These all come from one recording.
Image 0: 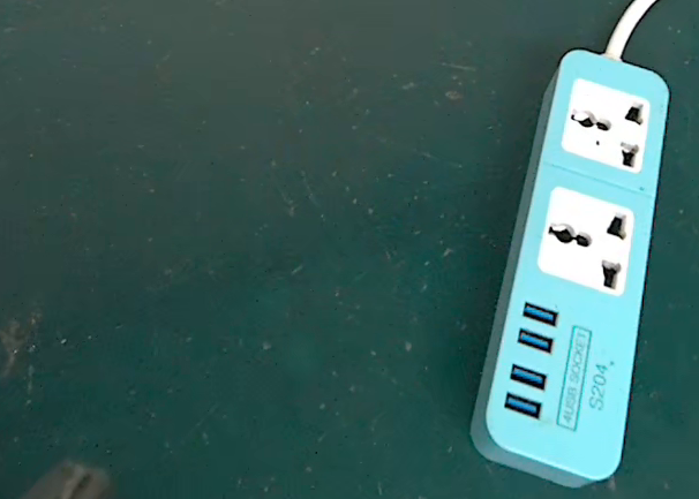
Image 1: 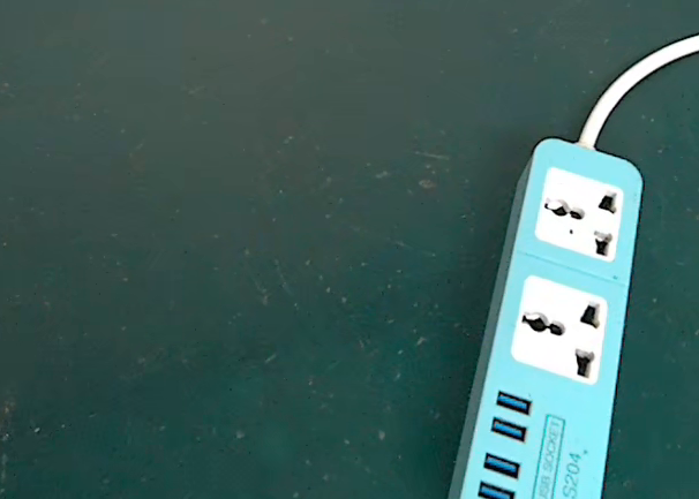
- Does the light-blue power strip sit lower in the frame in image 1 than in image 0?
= yes
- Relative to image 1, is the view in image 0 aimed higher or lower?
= lower
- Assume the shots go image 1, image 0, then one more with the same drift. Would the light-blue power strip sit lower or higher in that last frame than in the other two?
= higher
